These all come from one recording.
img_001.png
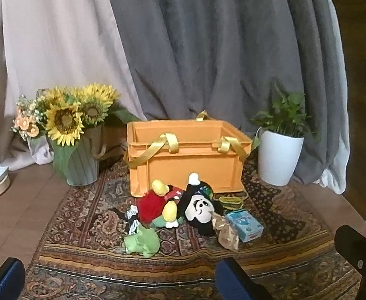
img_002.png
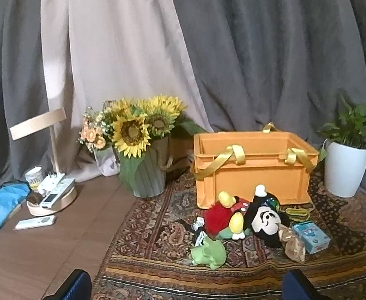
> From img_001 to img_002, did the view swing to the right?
no
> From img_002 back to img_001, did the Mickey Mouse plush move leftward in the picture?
yes
